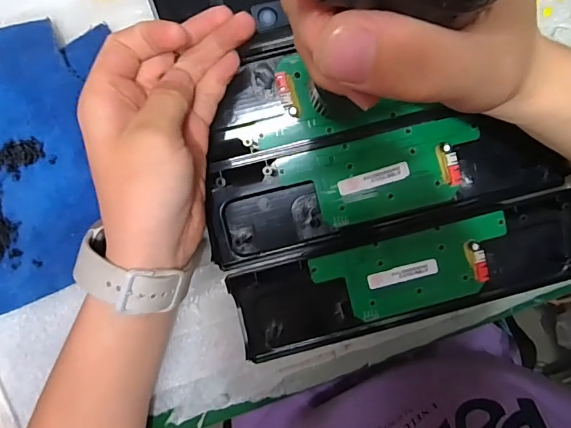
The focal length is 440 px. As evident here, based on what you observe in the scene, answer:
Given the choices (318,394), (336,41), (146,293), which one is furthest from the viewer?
(318,394)

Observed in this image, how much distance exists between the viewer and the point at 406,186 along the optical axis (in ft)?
0.948

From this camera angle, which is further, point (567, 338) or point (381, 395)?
point (567, 338)

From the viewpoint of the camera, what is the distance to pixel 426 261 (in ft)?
0.962

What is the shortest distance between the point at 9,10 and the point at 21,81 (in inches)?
1.86

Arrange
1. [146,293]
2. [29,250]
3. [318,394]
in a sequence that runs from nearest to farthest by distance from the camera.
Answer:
[146,293]
[29,250]
[318,394]

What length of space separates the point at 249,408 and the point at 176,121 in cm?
21.4

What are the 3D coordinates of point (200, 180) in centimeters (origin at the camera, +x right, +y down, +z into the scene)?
(-4.7, -1.9, 25.7)

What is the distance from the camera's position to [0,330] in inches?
12.63

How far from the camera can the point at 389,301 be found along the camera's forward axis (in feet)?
0.972

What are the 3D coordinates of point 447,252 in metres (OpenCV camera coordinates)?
(0.113, 0.027, 0.292)

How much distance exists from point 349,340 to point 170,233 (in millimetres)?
159

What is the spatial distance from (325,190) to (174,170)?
0.360 feet

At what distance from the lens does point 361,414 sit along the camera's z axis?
1.021ft

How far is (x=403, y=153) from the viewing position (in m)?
0.287

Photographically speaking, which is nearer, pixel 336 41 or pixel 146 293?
pixel 336 41

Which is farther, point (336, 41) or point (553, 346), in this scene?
point (553, 346)

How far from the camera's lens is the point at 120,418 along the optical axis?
10.48 inches

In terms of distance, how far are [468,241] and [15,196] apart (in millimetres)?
301

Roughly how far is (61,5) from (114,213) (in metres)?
0.162

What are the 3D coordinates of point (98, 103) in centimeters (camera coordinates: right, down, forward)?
(-8.8, -5.3, 22.1)

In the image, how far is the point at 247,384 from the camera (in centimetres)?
31.6

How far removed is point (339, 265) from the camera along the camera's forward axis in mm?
295
